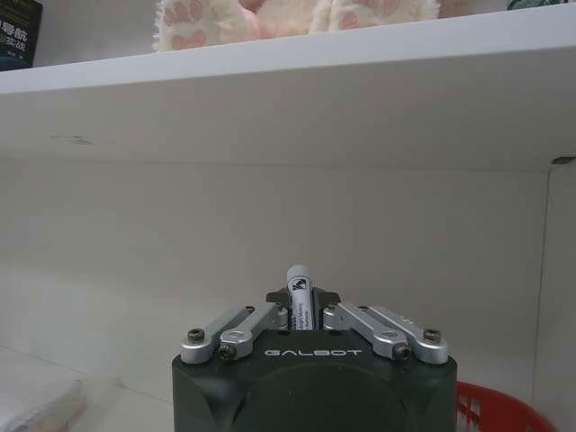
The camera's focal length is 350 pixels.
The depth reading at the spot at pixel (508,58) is 14.8 cm.
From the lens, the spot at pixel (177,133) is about 32.7 cm away.
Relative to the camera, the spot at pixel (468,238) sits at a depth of 35.3 cm.
